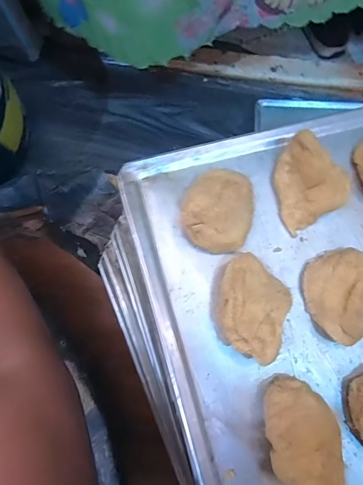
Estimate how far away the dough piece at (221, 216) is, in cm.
23.9
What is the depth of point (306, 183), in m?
0.23
